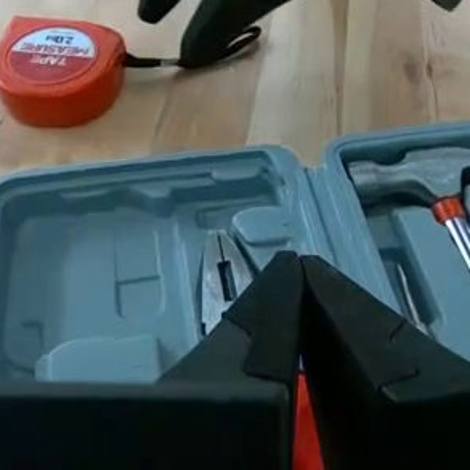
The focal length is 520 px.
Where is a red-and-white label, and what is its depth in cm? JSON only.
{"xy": [52, 55], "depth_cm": 24.2}
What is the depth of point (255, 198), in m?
0.22
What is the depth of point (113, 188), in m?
0.21
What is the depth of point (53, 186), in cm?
20.9
